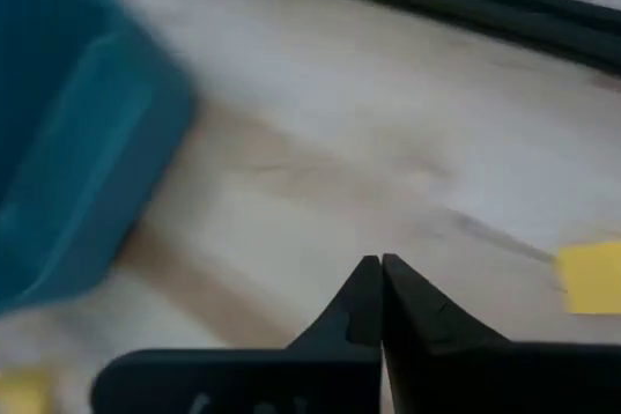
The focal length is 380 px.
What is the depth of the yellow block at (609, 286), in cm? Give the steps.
Real size ~ 3.3 cm
Edge pixels: (605, 242), (613, 313)
Size in pixels = sqrt((613 - 605)**2 + (313 - 242)**2) = 71 px
Depth = focal length * real size / size in pixels = 380 * 3.3 / 71 = 17.7 cm
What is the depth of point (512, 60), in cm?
20.6
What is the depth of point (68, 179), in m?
0.280
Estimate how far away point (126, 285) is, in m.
0.253
